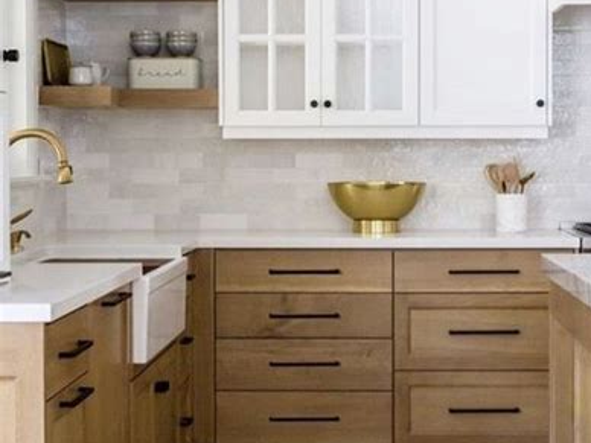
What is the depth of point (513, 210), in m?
4.227
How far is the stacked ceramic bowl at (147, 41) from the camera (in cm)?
431.6
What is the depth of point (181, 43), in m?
4.324
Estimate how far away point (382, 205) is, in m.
4.160
